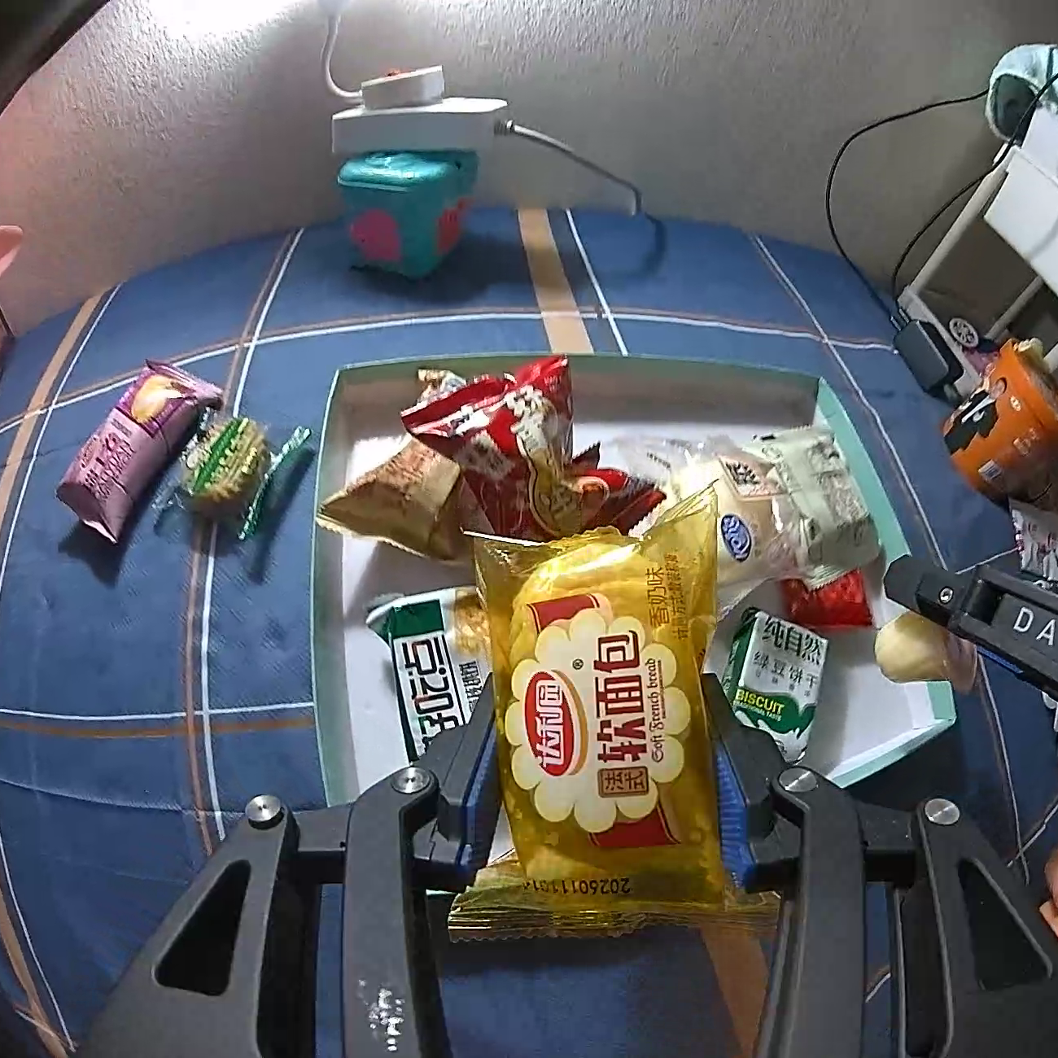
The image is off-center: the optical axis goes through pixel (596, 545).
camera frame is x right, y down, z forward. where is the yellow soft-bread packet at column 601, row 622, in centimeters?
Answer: (0.1, 1.2, 9.4)
